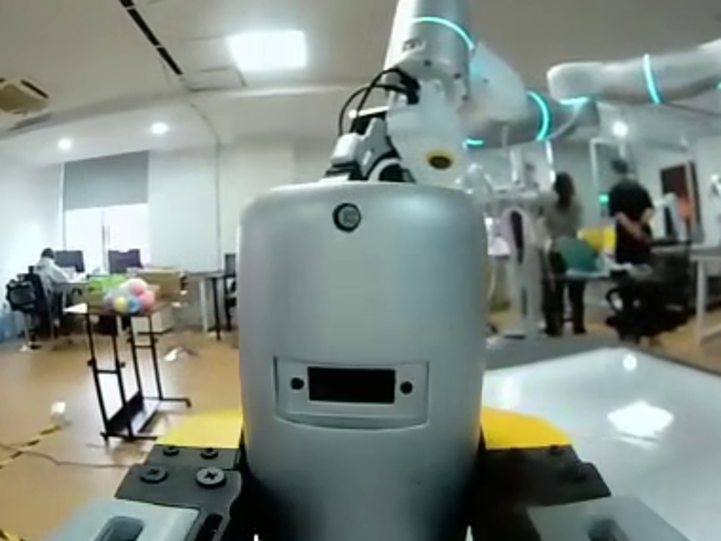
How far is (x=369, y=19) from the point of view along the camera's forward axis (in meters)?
2.558

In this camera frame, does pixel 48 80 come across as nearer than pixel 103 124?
Yes

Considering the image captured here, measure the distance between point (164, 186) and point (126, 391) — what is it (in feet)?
10.098

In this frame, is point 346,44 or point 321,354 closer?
point 321,354

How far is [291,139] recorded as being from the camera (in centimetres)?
480.8

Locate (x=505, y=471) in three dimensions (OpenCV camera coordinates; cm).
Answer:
(2.8, 4.1, 6.9)

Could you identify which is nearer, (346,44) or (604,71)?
(604,71)

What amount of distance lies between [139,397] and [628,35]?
4655 mm

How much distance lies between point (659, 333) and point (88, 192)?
612.5 centimetres

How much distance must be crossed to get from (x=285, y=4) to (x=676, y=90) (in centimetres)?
253.8

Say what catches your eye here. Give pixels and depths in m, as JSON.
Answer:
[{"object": "inspection probe", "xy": [361, 416], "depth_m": 0.068}]

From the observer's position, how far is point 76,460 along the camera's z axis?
1.470 metres

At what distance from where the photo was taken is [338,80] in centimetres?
367.7

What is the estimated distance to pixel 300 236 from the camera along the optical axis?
0.068 m

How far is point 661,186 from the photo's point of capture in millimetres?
4103

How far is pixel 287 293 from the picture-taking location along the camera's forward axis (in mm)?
69

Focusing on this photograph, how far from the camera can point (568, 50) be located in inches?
113.64

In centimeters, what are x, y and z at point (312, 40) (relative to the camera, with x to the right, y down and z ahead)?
(-39.9, -182.5, 282.1)
